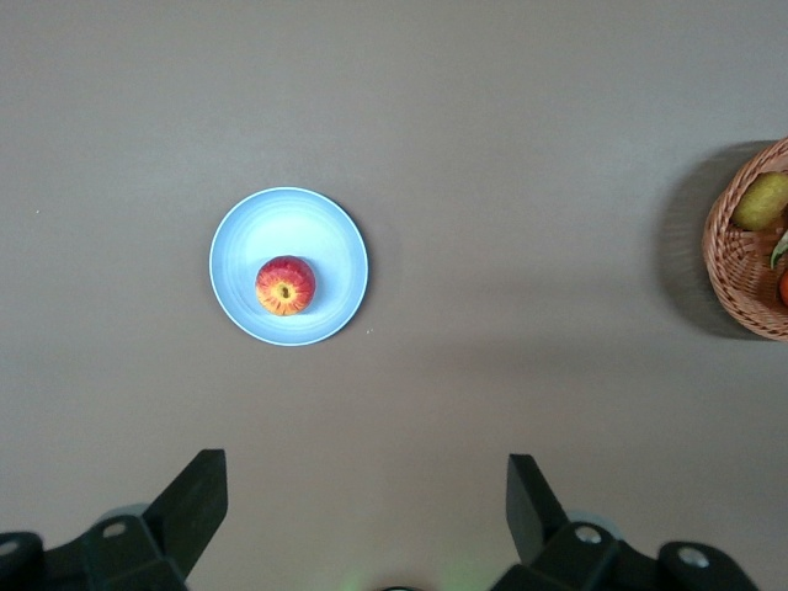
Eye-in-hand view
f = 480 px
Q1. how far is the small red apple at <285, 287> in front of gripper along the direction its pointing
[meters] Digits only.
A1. 0.401

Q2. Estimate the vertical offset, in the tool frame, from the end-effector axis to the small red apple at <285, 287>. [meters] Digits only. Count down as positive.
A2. -0.043

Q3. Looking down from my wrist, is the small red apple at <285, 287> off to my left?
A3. Yes

